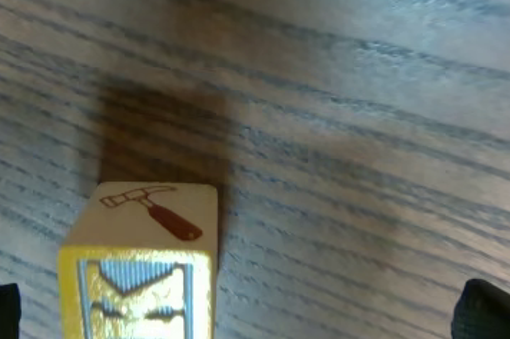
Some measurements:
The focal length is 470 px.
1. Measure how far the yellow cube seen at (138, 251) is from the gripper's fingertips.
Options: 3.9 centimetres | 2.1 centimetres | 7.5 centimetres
2.1 centimetres
